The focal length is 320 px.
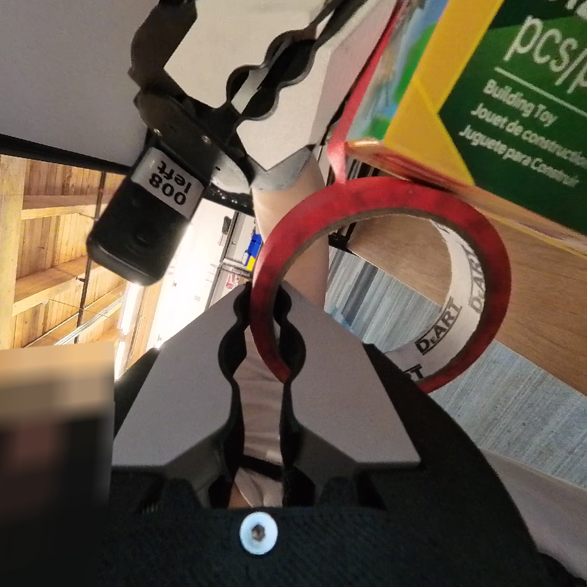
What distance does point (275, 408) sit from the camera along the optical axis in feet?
1.180

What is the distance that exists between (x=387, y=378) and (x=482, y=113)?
0.204 feet

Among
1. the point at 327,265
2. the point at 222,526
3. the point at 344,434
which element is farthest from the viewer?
the point at 327,265

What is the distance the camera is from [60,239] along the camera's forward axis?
3.461 metres

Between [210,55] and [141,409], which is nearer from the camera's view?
[141,409]

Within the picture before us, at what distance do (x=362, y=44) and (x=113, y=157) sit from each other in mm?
711

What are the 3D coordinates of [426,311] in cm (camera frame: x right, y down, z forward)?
(99.1, 15.5, 251.7)

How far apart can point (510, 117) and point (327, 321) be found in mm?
66

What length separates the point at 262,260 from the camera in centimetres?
11.5

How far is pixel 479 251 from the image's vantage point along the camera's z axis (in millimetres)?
118

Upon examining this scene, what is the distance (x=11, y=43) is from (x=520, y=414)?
2.016m

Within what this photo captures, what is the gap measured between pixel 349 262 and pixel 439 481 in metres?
4.520

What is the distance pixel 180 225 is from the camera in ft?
0.642

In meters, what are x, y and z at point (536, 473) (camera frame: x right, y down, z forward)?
(0.268, 0.203, 0.369)

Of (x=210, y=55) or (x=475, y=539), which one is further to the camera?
(x=210, y=55)

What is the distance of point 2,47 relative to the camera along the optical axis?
1.105 feet

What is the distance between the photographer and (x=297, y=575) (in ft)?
0.142

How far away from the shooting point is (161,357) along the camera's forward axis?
0.286ft

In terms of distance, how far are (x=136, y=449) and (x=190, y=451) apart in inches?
0.45

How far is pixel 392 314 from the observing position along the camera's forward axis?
2970 mm

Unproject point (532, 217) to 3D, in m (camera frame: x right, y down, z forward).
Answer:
(0.061, -0.019, 0.090)

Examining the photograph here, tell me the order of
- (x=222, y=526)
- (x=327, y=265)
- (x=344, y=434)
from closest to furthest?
(x=222, y=526) → (x=344, y=434) → (x=327, y=265)

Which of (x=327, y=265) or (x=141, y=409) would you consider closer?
(x=141, y=409)
